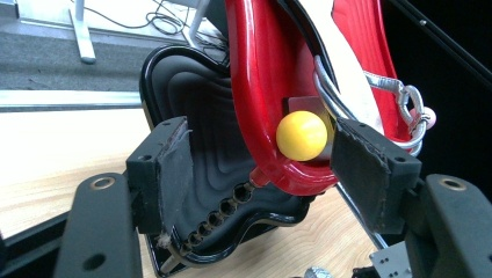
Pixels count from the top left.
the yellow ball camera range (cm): 15.0
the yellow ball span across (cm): 3.0
